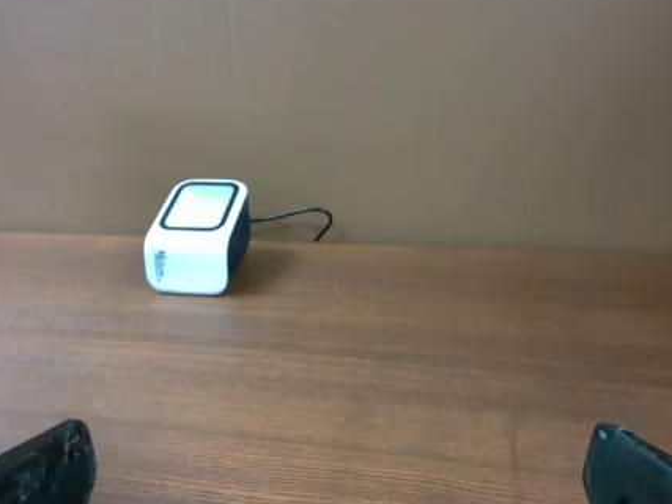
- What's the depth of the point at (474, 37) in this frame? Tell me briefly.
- Maybe 523 millimetres.
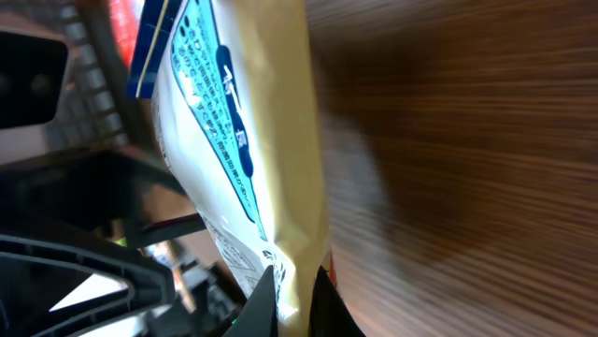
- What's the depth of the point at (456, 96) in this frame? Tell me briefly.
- Maybe 115 millimetres.
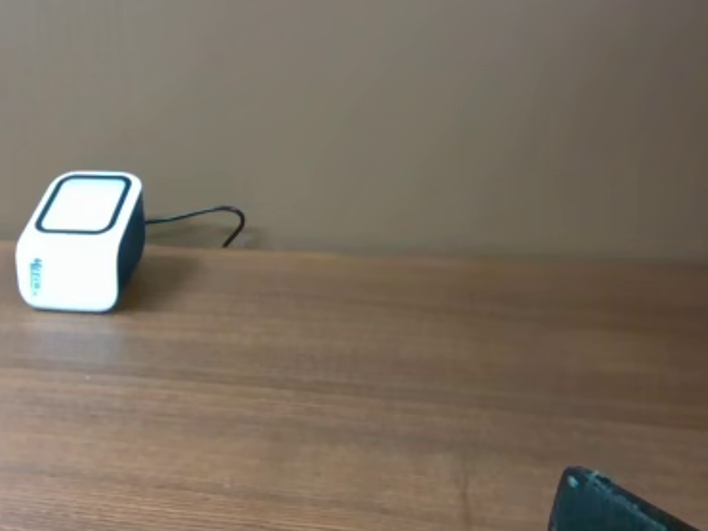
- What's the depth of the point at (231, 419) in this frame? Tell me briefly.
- Maybe 386 millimetres.
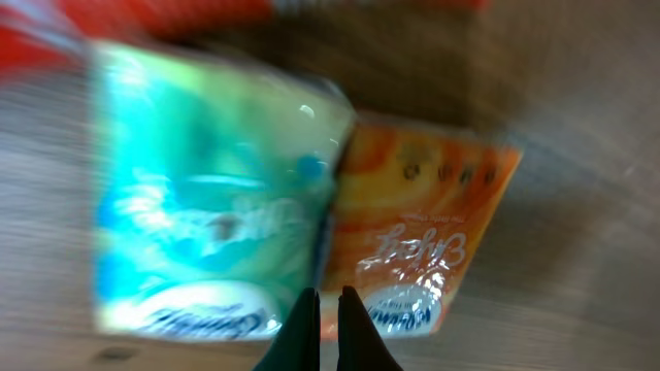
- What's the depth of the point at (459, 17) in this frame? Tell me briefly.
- Maybe 101 millimetres.
